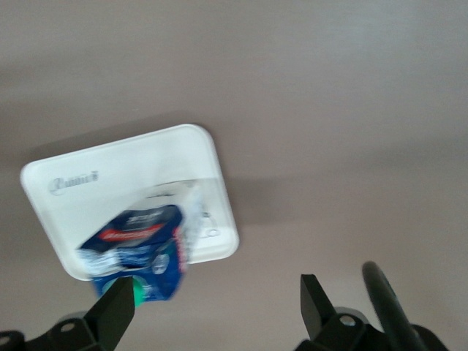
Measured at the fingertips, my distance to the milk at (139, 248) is 11.7 centimeters.
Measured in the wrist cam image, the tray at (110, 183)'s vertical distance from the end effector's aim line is 1.9 centimeters up.
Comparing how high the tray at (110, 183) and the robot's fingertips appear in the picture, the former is higher.
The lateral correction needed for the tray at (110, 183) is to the left.
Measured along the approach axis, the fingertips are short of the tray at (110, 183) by 26.9 centimeters.
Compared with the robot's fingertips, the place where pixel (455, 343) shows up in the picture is lower.
